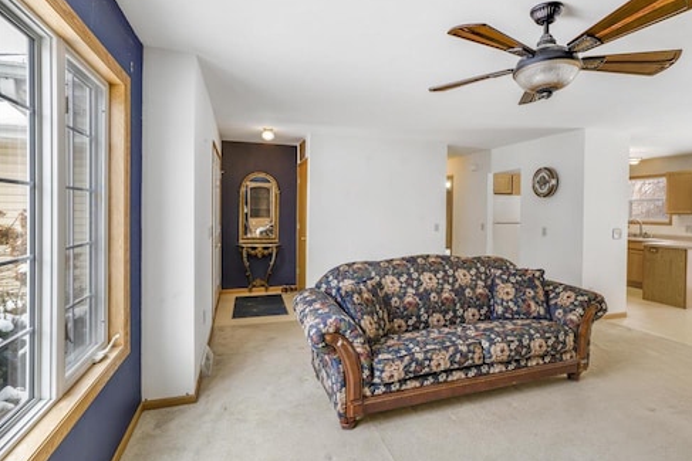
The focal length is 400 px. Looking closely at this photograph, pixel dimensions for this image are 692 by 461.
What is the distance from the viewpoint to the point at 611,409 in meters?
2.50

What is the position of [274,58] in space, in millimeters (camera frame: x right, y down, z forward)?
(-460, -1144, 2629)

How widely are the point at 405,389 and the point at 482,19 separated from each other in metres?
2.15

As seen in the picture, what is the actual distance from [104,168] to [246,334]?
2.53m

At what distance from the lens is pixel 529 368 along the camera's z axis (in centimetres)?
274

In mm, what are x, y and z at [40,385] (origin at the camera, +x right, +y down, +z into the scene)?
(-1122, 569, 1607)

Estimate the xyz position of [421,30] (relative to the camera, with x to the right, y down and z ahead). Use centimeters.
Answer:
(42, -110, 209)

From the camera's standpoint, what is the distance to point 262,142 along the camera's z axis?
6.01 m

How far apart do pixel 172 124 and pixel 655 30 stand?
2853mm

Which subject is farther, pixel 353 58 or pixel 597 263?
pixel 597 263

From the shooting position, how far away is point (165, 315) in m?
2.68

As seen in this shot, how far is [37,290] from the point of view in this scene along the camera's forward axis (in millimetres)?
1590

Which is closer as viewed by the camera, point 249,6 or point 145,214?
point 249,6

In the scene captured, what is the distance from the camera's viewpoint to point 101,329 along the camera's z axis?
2191 millimetres

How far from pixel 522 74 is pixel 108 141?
2122mm

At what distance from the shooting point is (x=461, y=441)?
2.22m

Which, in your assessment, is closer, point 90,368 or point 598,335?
point 90,368

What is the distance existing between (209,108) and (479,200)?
4.63 metres

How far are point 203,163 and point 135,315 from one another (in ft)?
3.94

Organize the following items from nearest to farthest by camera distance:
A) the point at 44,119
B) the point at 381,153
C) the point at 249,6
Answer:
the point at 44,119 → the point at 249,6 → the point at 381,153

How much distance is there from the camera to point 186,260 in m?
2.67

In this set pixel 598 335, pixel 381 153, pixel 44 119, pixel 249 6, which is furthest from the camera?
pixel 381 153

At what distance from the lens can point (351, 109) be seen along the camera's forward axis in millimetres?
3921
